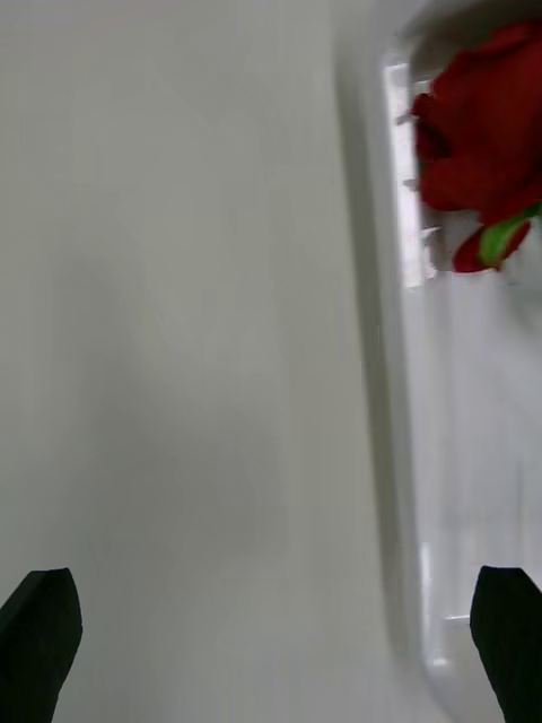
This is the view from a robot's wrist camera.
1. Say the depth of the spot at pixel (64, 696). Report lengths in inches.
about 12.1 in
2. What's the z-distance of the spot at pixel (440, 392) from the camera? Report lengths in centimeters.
about 25.3 cm
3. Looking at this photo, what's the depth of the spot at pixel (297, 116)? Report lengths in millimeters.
about 221 mm
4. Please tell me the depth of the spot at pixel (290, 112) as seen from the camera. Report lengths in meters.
about 0.221 m
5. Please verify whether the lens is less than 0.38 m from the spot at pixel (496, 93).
yes
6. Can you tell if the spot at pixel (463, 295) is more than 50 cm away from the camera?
no
